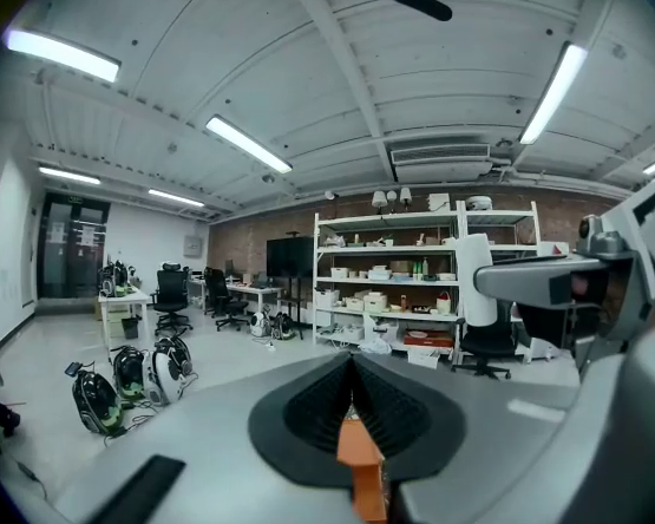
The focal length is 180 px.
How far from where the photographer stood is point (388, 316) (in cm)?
205.7

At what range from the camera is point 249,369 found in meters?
1.731

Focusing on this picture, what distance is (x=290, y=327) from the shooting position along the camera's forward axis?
2.752 meters

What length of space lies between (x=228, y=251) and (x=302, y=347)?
3.516 metres

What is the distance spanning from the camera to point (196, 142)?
1.781 m

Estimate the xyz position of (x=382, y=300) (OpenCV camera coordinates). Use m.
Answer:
(0.687, 0.482, 2.118)

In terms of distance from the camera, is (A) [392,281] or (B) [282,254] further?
(B) [282,254]

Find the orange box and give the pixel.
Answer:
(365,472)

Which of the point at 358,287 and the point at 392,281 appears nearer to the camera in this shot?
the point at 392,281

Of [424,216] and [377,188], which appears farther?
[377,188]

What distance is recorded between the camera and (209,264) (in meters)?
4.965

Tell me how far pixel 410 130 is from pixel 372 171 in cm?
108.3

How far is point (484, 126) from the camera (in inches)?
50.35

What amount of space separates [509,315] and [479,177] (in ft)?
6.718

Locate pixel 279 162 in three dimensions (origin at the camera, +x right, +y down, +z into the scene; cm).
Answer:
(-62.8, -125.7, 207.4)

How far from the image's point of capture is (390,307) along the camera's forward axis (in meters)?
2.207

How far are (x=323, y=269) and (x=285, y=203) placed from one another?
5.537 feet

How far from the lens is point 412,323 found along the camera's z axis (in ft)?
7.804
